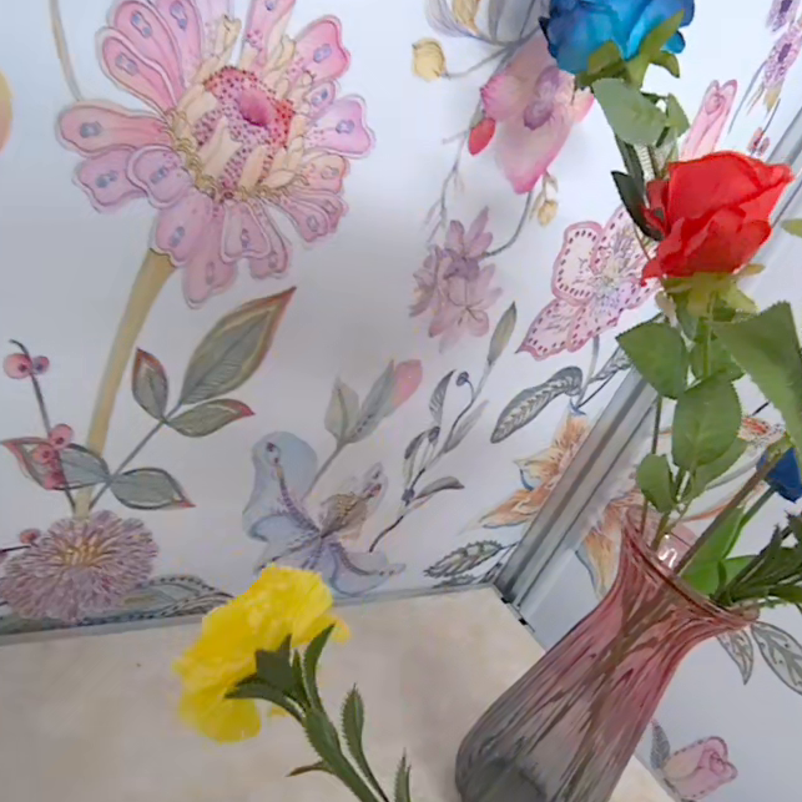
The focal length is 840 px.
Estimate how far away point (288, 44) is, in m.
0.388
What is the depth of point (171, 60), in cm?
35.8
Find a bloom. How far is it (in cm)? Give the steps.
Position in the image: (242, 140)
Opposite edges: (114, 8), (331, 231)
Apparent span = sqrt((331 - 114)^2 + (231 - 8)^2) = 311 px
Physical span ≈ 14.5 cm
Distance from the camera = focal length * physical span / apparent span = 840 * 14.5 / 311 = 39.2 cm
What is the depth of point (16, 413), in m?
0.407
